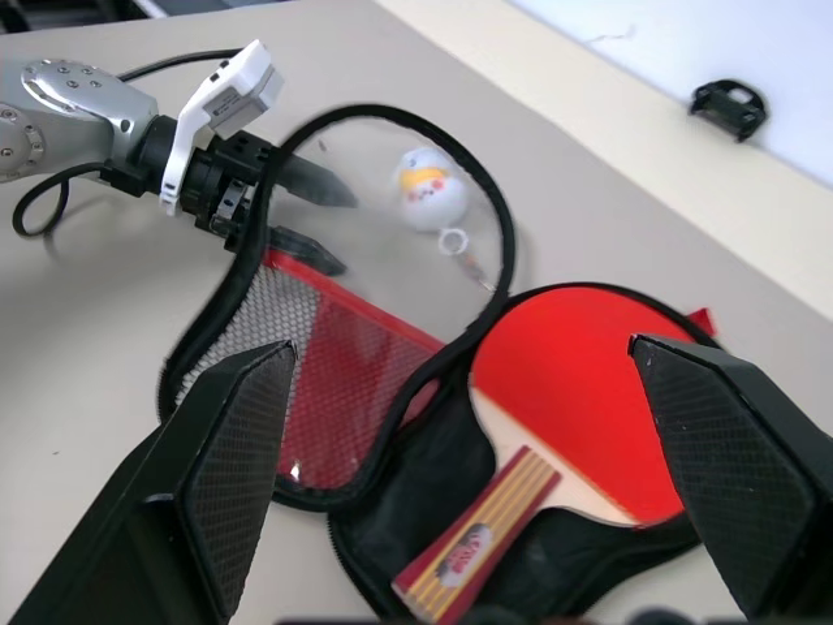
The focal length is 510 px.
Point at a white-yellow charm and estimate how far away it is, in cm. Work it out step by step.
Location: (430, 189)
Opposite edges: (399, 193), (467, 186)
Apparent span = sqrt((467 - 399)**2 + (193 - 186)**2) = 68 px
True span ~ 6.1 cm
Depth = focal length * true span / apparent span = 510 * 6.1 / 68 = 45.8 cm
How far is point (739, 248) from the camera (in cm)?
46.6
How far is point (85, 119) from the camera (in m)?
0.288
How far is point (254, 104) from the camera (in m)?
0.291
